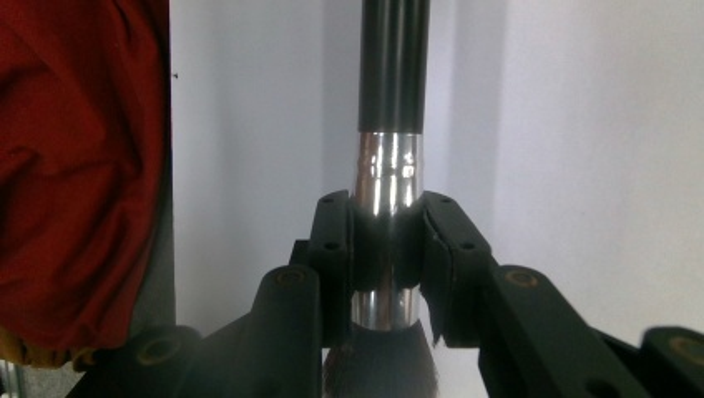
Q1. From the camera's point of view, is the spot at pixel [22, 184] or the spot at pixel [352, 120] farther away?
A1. the spot at pixel [22, 184]

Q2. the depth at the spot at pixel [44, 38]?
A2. ~6.8 inches

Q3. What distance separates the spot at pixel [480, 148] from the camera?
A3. ~6.0 inches

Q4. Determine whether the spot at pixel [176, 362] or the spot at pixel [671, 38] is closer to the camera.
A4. the spot at pixel [176, 362]

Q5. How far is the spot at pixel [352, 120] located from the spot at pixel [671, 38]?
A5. ~5.1 inches

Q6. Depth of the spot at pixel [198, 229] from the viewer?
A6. ~6.4 inches

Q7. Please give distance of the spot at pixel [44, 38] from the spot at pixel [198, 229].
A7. ~4.7 inches

